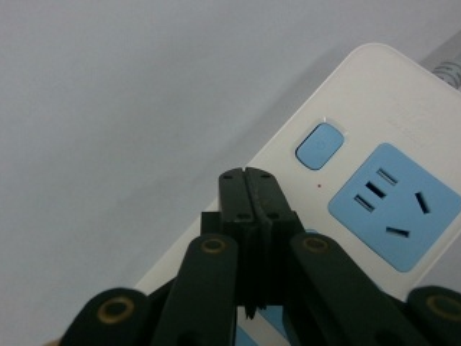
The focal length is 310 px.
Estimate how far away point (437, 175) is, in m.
0.11
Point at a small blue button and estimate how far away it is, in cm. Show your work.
Pixel: (323, 140)
Edge pixels: (303, 164), (335, 128)
Size in the image = sqrt((335 - 303)**2 + (164 - 128)**2) = 48 px
True size ~ 1.8 cm
Depth = focal length * true size / size in the image = 310 * 1.8 / 48 = 11.6 cm
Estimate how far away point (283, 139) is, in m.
0.12
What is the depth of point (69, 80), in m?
0.17
